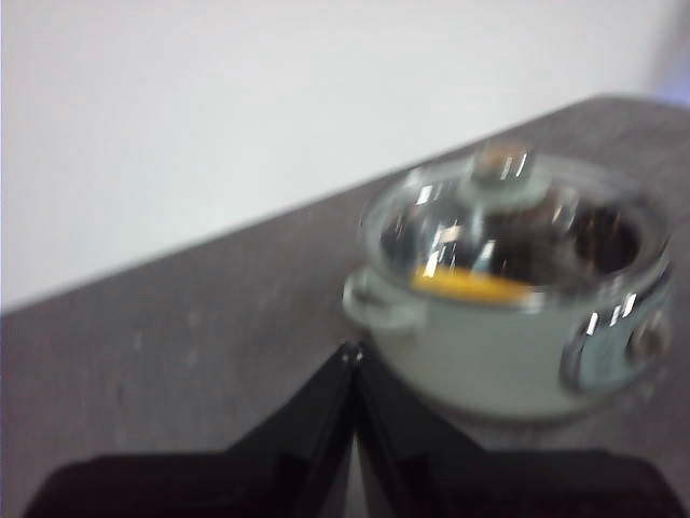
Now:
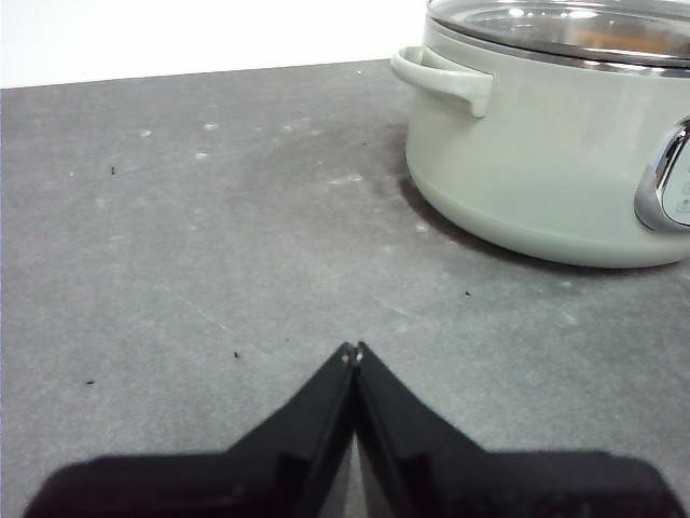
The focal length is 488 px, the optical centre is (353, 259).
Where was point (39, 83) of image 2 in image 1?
[27, 299]
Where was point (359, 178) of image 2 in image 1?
hidden
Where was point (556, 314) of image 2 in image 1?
hidden
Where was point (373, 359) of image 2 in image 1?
on the gripper
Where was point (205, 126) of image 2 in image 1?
[190, 320]
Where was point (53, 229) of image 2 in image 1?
hidden
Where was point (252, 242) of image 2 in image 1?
hidden
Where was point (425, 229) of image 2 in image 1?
hidden
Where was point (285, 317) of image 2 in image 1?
out of view
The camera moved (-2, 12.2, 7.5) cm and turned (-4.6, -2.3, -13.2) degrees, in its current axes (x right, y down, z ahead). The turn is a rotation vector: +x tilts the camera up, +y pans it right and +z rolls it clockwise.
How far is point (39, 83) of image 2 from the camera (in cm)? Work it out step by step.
Same point in image 1: (27, 299)
Lens distortion: small
Without the rotation = (27, 299) rotated by (4.6, 2.3, 13.2) degrees = (58, 188)
Shift in y = 188 - 83 = 105 px
Pixels from centre = 188 - 259 = -71 px
Depth = (focal length · move down - pixels from centre · move ahead) / shift = (488 · 12.2 - (-71) · 7.5) / 105 = (5953.6 - (-532.5)) / 105 = 6486.1 / 105 = 61.8 cm
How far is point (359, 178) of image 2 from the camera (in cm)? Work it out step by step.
Same point in image 1: hidden, so can't triangulate
Depth ≈ 43.2 cm
